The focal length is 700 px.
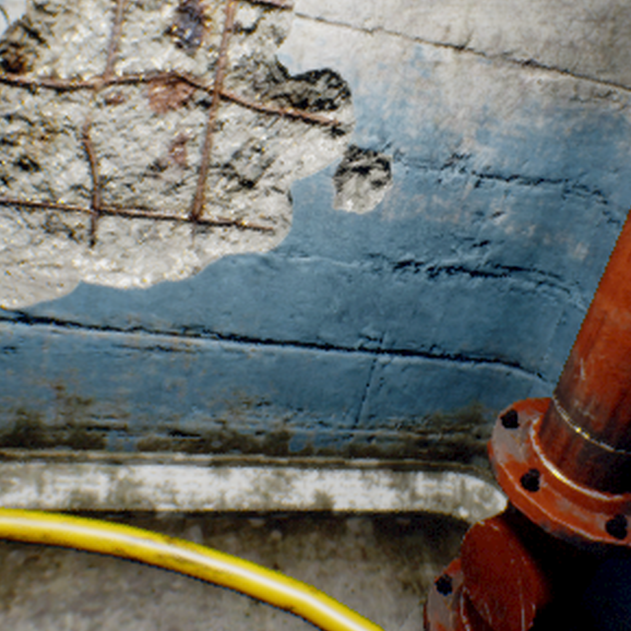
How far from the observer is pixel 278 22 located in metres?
1.65

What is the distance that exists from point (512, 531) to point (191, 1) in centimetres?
156

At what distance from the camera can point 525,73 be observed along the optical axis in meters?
1.80

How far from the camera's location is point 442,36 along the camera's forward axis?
172cm

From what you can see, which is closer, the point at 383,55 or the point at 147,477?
the point at 383,55

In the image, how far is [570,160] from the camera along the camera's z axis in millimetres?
1973

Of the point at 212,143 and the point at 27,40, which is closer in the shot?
the point at 27,40

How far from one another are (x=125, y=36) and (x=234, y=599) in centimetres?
159

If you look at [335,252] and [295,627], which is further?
[295,627]

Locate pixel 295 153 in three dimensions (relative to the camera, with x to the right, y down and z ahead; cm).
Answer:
(-5, -45, 186)

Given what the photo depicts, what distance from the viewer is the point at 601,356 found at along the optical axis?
1.59 m

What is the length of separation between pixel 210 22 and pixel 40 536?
5.00 ft

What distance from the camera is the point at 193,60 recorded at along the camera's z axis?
5.52ft

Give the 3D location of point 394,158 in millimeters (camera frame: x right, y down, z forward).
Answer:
(224, -448, 1902)

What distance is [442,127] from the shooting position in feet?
6.12

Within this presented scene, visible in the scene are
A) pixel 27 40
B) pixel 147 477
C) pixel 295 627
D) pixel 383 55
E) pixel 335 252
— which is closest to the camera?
pixel 27 40

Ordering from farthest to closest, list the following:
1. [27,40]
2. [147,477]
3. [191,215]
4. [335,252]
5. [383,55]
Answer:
[147,477]
[335,252]
[191,215]
[383,55]
[27,40]

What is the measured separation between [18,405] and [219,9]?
129cm

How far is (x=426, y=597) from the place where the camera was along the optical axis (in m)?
2.35

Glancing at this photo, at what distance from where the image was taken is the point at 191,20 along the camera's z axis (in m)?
1.63

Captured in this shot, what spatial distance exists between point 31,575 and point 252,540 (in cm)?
62

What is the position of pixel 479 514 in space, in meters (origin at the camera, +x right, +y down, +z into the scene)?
(0.59, 0.67, 2.58)

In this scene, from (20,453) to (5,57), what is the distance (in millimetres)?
1191
